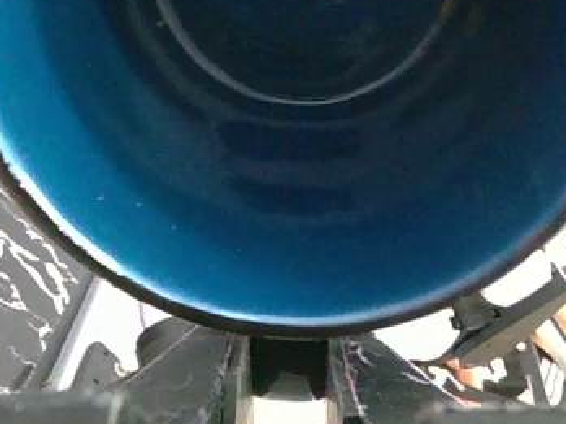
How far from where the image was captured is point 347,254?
0.109m

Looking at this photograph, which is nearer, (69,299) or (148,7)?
(148,7)

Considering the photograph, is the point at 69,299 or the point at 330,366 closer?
the point at 330,366

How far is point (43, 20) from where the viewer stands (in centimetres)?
10.0

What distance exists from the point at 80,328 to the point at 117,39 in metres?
0.522

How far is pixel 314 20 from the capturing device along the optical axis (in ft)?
0.470

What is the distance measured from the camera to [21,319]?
0.536 m

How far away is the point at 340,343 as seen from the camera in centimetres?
10.6

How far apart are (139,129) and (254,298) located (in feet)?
0.132

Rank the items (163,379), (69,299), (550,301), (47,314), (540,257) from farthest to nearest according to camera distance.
1. (69,299)
2. (47,314)
3. (550,301)
4. (540,257)
5. (163,379)

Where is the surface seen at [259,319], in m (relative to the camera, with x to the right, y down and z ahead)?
(-0.004, 0.016, 0.097)

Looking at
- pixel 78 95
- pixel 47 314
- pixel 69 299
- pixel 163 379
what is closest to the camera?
pixel 163 379

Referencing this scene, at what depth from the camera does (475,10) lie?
123 mm

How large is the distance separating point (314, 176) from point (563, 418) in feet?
0.322

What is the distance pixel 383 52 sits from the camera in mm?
142

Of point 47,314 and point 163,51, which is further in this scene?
point 47,314

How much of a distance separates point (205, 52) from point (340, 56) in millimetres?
31

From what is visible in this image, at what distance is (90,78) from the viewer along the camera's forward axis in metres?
0.111

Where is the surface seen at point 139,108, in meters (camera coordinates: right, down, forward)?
(-0.027, -0.020, 0.121)

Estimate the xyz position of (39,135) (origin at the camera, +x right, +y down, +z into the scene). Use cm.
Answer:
(-3.6, -1.1, 9.4)

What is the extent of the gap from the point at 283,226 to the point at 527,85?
0.160 ft

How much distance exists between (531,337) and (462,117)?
0.526 meters

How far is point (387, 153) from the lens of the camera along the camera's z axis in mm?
129
